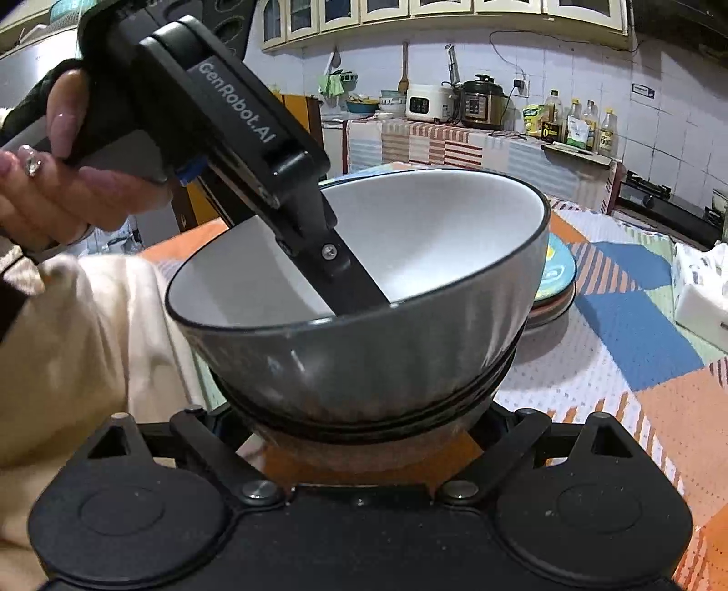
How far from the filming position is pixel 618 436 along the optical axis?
0.218ft

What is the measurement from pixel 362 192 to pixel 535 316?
135mm

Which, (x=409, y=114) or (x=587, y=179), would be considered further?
(x=409, y=114)

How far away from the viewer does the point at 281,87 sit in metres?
2.173

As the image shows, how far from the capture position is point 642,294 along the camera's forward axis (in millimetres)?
283

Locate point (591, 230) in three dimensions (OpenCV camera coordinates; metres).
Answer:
(0.354, -0.129, 0.422)

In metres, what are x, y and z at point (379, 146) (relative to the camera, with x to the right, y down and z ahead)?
(0.099, -0.860, 1.583)

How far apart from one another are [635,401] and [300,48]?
2.854m

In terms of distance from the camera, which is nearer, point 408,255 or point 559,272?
point 408,255

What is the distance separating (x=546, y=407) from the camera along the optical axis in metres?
0.187

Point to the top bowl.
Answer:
[371, 352]

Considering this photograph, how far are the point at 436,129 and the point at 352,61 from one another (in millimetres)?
1083

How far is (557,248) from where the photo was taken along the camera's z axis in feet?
0.879

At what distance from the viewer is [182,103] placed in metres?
0.080

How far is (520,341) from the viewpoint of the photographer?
0.781ft

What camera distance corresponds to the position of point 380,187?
0.488ft

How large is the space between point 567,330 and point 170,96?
0.298 meters

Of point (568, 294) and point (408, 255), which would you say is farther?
point (568, 294)
